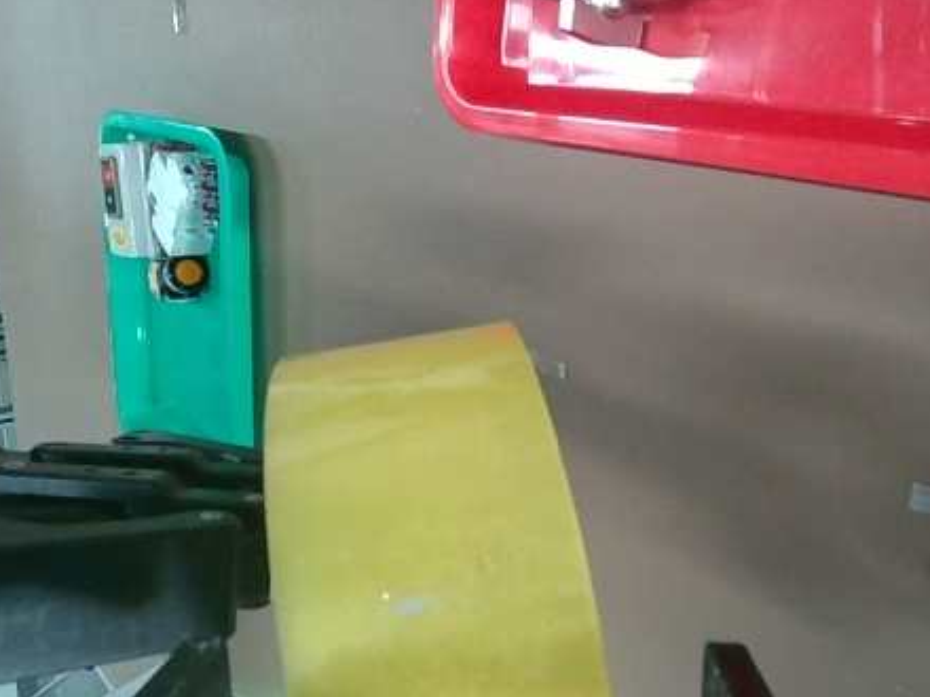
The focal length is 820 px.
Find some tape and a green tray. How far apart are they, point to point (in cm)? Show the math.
Tape: pixel (447, 676), depth ≈ 16.3 cm
Green tray: pixel (178, 351), depth ≈ 77.8 cm
Difference in the image plane ≈ 32.7 cm
Depth difference = 77.8 - 16.3 = 61.5 cm
Distance = √(difference in the image plane² + depth difference²) = √(32.7² + 61.5²) = 69.7 cm
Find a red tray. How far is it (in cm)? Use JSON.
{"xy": [835, 64], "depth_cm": 30.6}
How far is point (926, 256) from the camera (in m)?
0.296
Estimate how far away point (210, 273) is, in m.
0.700
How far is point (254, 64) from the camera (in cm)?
60.4
